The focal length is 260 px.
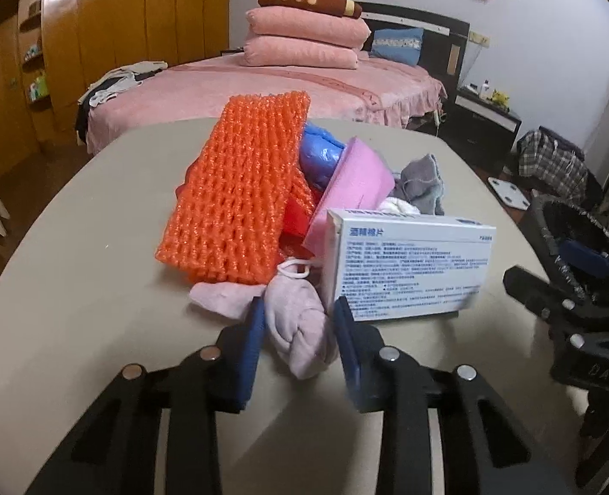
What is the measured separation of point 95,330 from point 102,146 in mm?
1138

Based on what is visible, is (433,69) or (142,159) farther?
(433,69)

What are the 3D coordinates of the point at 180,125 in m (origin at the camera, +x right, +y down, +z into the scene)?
(-0.203, -0.198, 0.362)

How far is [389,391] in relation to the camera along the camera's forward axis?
0.219 feet

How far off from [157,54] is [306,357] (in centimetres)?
334.8

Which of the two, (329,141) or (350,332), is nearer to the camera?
(350,332)

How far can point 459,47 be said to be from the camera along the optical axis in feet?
4.16

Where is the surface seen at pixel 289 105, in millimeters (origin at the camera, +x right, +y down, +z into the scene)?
(-10, -96, 159)

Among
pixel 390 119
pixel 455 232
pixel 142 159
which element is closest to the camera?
pixel 455 232

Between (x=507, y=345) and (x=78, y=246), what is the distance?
35.9cm

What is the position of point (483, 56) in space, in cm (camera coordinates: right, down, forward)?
(135.3, -141.9, 121.4)

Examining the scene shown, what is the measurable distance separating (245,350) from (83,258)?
0.619 ft

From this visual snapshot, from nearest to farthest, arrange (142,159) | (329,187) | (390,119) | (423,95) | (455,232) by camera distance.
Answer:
(455,232), (329,187), (142,159), (390,119), (423,95)

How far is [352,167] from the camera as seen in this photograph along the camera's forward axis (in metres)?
0.16

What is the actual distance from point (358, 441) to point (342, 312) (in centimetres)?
6.9

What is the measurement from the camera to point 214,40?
2.43 m

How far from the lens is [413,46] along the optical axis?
1.35 m

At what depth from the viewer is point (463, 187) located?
0.909 ft

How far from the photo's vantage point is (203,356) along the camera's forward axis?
76 millimetres

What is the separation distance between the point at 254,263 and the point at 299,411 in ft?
0.26

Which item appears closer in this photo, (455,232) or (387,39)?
(455,232)

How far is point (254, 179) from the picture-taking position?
0.14m

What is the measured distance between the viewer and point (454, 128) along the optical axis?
145.5cm
